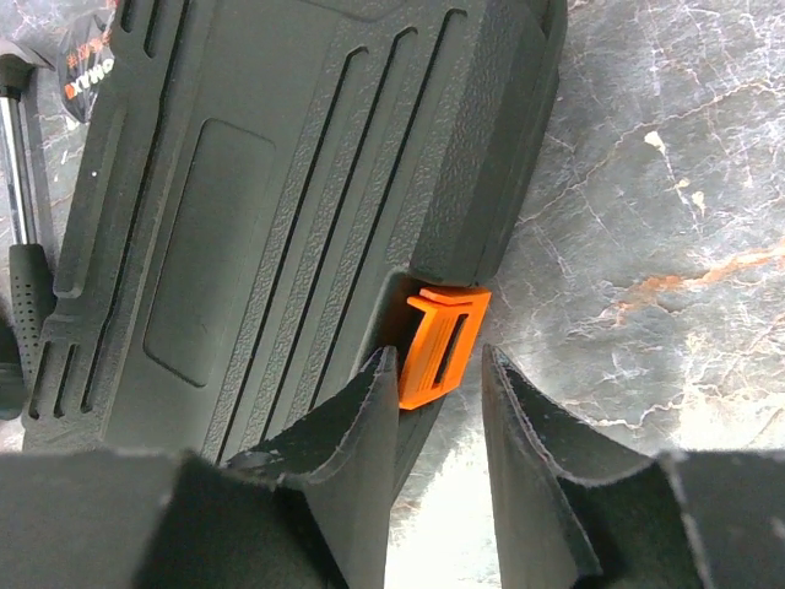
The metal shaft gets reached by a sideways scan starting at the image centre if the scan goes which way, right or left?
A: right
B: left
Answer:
B
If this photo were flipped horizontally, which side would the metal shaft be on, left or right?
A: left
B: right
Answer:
B
